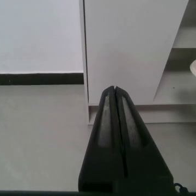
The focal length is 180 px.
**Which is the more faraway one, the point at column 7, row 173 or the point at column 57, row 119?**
the point at column 57, row 119

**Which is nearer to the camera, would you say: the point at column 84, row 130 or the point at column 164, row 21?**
the point at column 164, row 21

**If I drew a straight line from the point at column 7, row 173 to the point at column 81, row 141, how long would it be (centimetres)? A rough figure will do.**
approx. 28 cm

